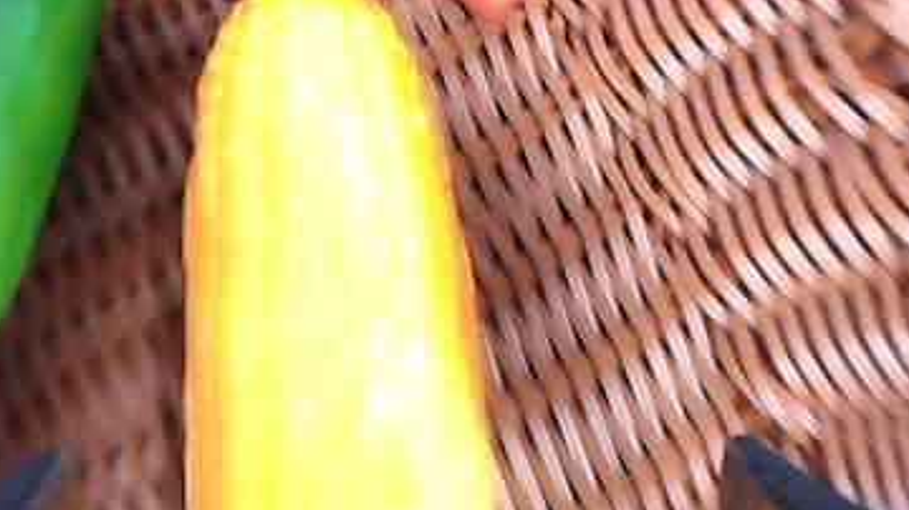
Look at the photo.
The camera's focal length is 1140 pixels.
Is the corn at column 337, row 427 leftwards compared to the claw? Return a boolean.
True
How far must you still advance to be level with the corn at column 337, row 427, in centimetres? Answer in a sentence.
The approach depth from the fingertips to the corn at column 337, row 427 is about 3.5 cm.
